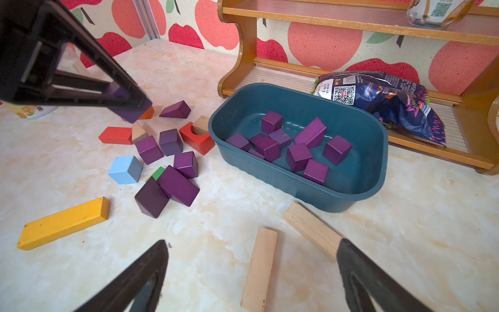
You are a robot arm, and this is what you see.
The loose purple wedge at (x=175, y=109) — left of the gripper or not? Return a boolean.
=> True
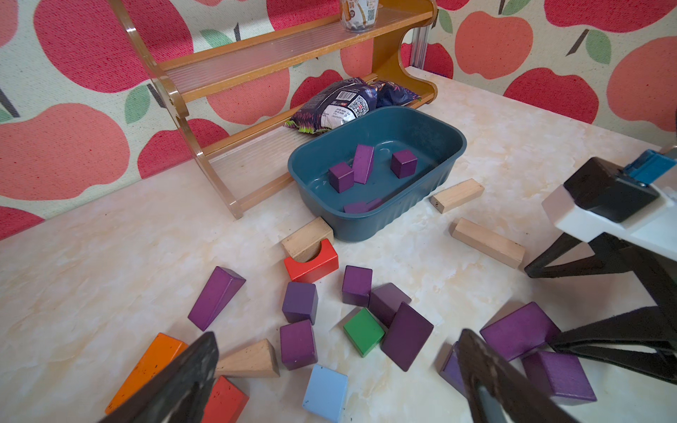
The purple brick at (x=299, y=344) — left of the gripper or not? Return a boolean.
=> True
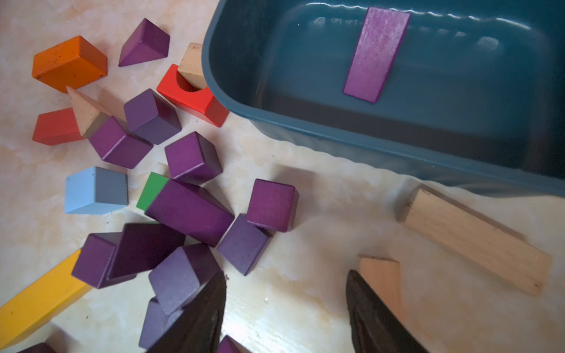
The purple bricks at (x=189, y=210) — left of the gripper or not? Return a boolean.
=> True
